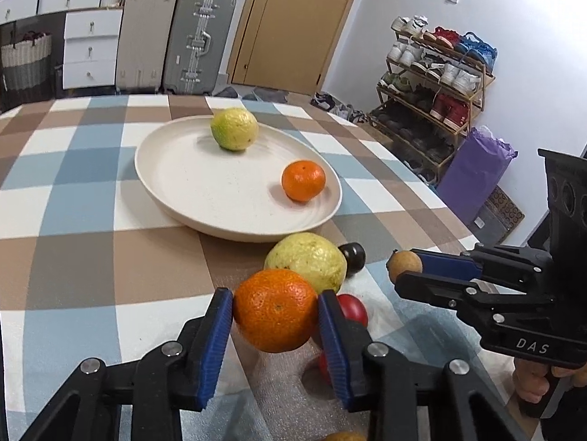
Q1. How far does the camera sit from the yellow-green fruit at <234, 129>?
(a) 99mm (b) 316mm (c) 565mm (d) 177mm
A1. b

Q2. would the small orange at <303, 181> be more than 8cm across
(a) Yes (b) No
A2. b

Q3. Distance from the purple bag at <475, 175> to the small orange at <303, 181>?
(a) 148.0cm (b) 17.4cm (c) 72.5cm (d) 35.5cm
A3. a

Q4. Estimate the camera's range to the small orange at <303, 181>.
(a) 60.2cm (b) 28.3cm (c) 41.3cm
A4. b

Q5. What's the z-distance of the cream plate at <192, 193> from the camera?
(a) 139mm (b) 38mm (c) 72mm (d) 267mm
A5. d

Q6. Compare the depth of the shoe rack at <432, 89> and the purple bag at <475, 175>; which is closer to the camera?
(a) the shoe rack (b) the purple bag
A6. b

